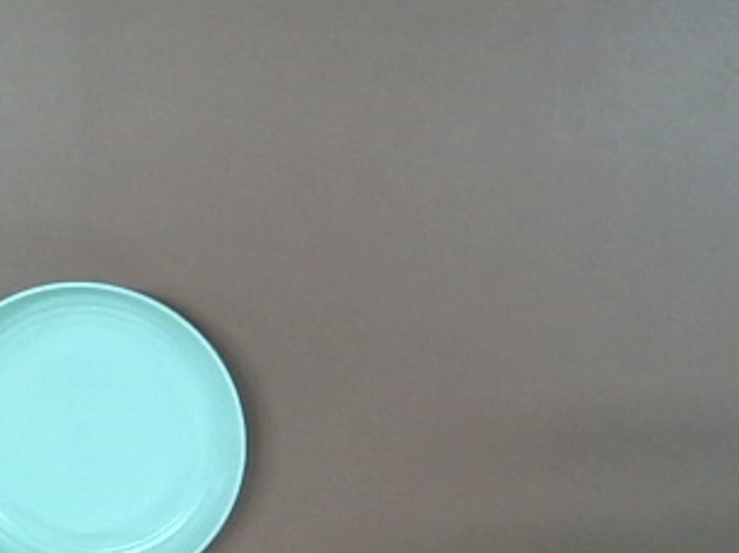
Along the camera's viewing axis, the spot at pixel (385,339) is 586 millimeters out.
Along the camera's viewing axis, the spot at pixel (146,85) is 558 millimeters out.
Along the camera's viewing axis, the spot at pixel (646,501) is 613 millimeters out.
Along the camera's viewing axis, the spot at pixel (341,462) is 588 millimeters out.
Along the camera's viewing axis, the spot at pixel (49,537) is 561 millimeters out.
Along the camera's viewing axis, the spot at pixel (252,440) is 581 millimeters out.
